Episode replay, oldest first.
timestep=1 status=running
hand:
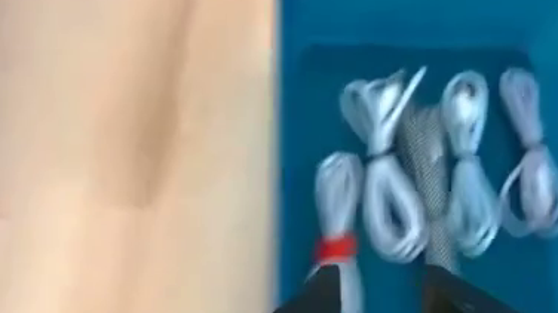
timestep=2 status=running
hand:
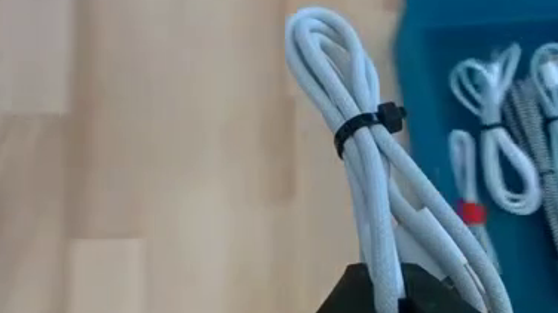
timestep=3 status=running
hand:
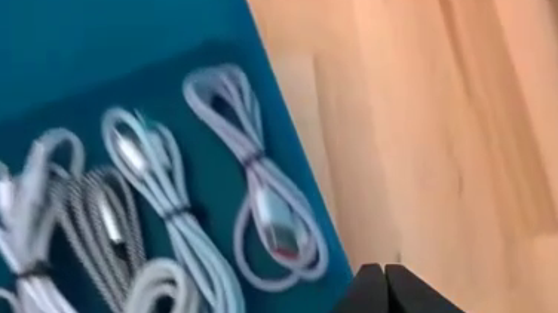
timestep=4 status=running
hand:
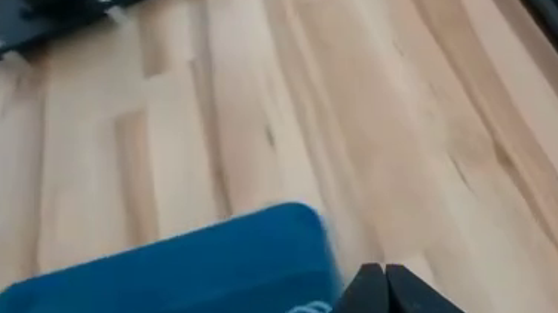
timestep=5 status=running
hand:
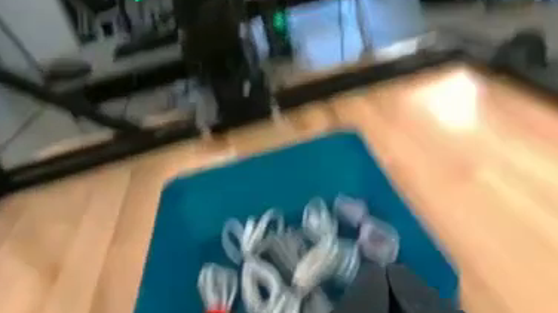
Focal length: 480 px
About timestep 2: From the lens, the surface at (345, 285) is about 88 mm away.
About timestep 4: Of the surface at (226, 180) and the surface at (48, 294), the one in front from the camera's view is the surface at (48, 294).
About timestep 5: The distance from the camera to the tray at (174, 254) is 392 mm.
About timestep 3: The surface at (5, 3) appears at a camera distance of 205 mm.
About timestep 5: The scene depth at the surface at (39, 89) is 700 mm.
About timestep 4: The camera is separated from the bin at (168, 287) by 274 mm.
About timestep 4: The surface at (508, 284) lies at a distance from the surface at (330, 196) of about 119 mm.
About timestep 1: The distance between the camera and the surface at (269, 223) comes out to 301 mm.
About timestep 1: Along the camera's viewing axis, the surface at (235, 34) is 333 mm out.
